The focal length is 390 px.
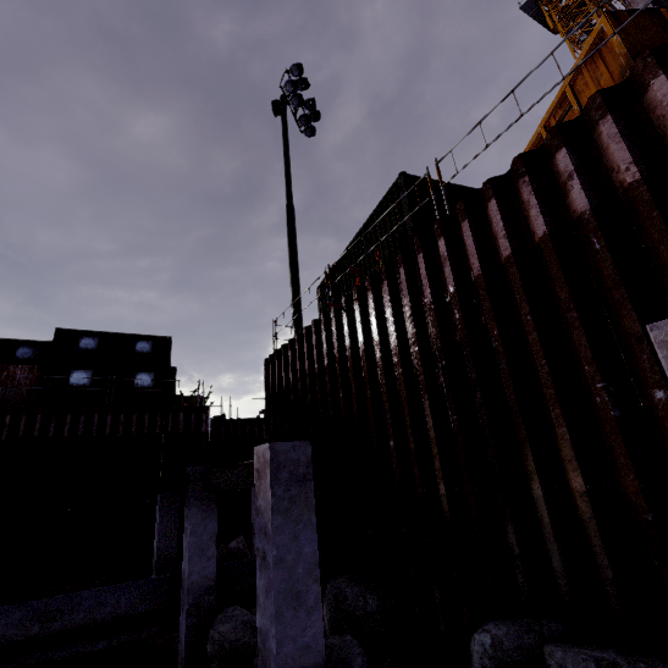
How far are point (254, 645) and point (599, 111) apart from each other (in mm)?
9618

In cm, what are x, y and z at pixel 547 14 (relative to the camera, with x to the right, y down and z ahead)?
(1921, -2882, 3387)

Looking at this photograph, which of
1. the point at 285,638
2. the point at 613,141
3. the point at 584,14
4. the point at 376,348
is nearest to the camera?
the point at 613,141

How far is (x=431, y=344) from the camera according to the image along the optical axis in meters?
6.38

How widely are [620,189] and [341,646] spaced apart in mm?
6433

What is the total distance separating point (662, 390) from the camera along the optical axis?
3616 millimetres

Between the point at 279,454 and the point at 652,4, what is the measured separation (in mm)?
26474

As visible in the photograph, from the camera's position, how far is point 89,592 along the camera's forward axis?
9315mm

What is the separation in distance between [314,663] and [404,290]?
523 centimetres

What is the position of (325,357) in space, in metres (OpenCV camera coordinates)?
(-0.20, 0.51, 9.14)

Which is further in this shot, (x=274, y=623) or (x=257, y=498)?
(x=257, y=498)

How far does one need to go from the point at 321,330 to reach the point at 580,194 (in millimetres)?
6355

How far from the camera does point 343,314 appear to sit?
28.2 ft

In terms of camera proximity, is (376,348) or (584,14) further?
(584,14)

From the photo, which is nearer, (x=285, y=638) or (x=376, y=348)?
(x=285, y=638)

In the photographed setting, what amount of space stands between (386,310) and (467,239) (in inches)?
87.9

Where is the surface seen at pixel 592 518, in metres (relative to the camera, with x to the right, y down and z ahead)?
(2.58, 1.83, 4.06)

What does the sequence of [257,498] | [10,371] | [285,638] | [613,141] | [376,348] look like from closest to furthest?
[613,141] < [285,638] < [257,498] < [376,348] < [10,371]

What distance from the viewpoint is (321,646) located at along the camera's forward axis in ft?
15.6

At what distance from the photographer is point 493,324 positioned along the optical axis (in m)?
5.21

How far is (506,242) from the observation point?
513 centimetres

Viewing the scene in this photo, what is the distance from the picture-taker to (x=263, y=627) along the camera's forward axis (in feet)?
15.9

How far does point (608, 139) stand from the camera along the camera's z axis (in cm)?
411
